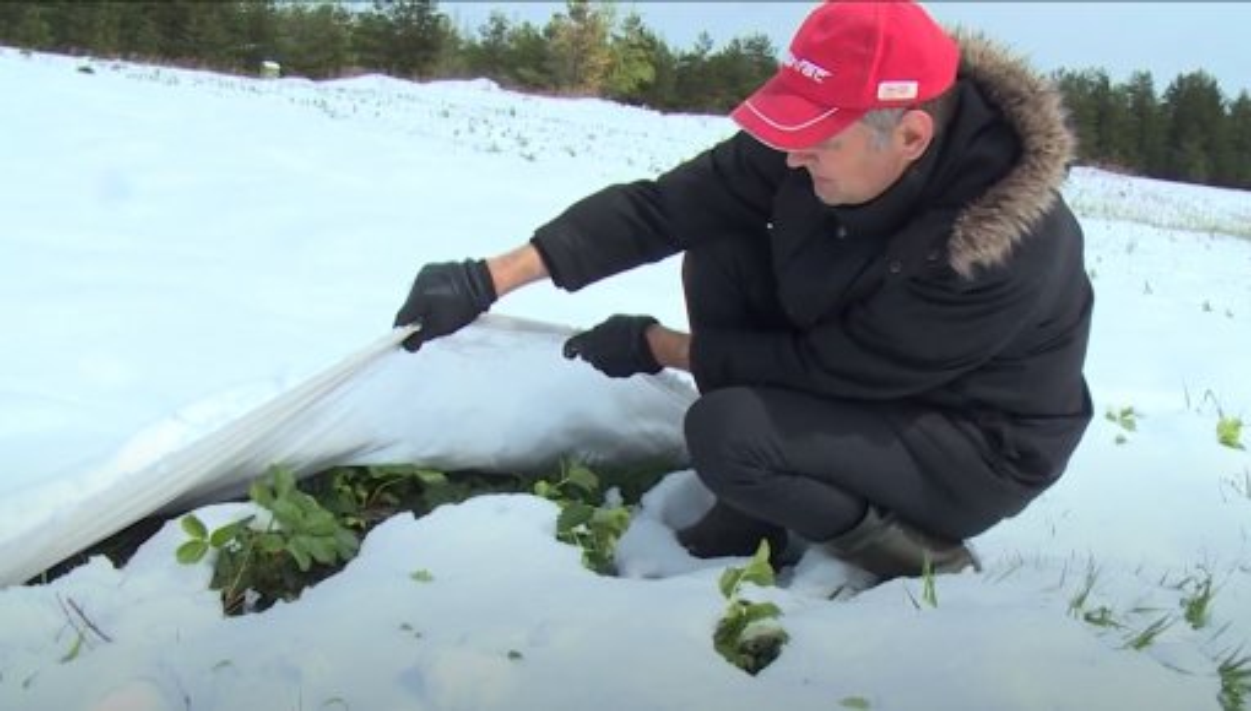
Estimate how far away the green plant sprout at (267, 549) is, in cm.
190.4
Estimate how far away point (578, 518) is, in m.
2.053
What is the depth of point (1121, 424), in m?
3.090
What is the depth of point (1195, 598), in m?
1.935
